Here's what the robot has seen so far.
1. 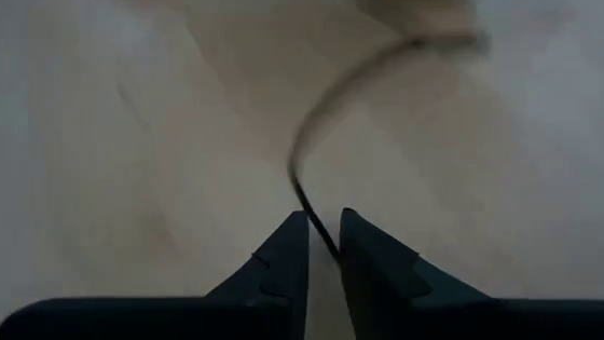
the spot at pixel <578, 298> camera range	10.0 centimetres
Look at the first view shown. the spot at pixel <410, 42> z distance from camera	14.9 centimetres
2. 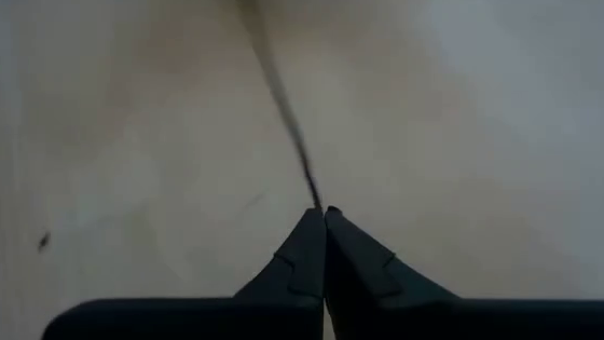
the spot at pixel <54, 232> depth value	12.2 centimetres
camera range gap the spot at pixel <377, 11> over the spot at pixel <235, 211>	3.5 centimetres
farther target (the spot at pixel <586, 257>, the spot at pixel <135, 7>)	the spot at pixel <135, 7>
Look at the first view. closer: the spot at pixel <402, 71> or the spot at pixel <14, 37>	the spot at pixel <402, 71>
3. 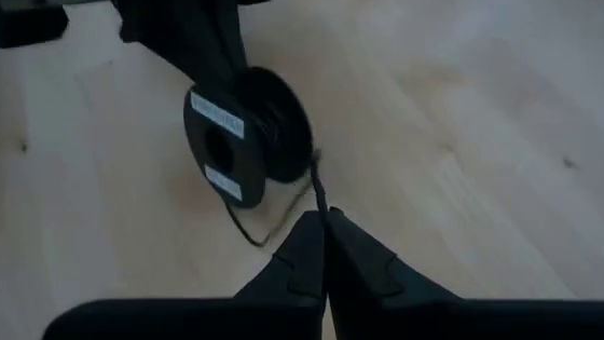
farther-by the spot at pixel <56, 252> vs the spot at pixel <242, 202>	2.8 centimetres
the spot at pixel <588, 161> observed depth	21.1 centimetres
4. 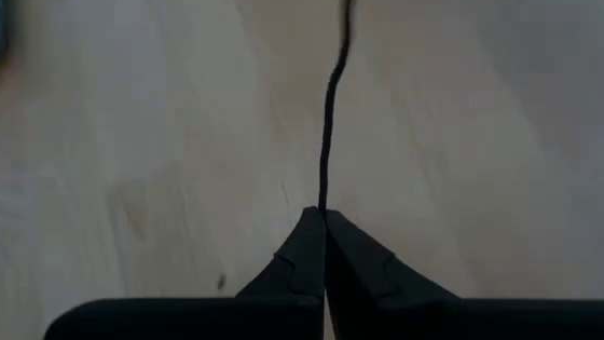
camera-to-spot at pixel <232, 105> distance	15.3 centimetres
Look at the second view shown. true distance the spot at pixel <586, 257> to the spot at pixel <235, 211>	12.6 centimetres
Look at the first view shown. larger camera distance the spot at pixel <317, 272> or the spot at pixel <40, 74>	the spot at pixel <40, 74>
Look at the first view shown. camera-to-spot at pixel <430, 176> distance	12.2 centimetres
